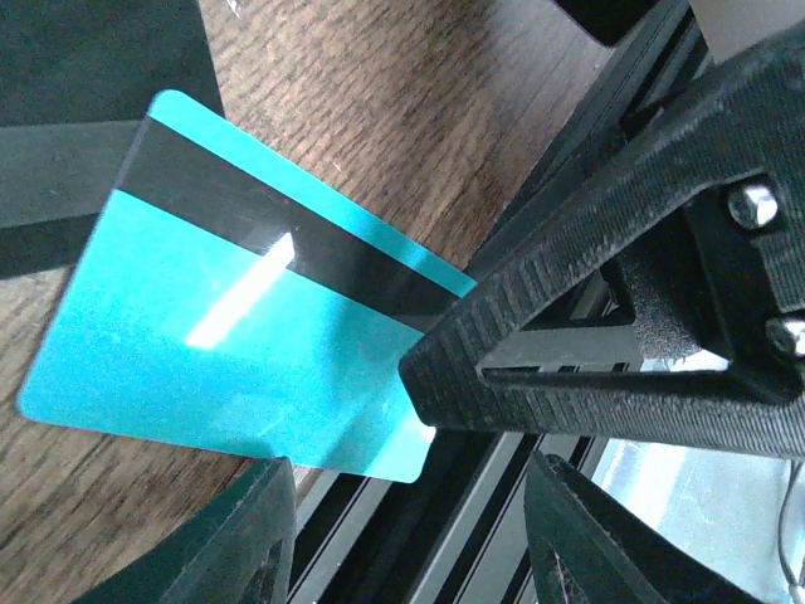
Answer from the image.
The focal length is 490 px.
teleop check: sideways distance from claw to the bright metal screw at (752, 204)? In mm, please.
51 mm to the right.

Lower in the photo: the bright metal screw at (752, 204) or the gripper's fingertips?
The gripper's fingertips.

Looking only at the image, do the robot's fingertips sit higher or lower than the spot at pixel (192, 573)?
Higher.

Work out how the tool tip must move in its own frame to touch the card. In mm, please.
31 mm to the left, 32 mm up, 9 mm forward.

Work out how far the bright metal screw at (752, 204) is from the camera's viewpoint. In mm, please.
73 mm.

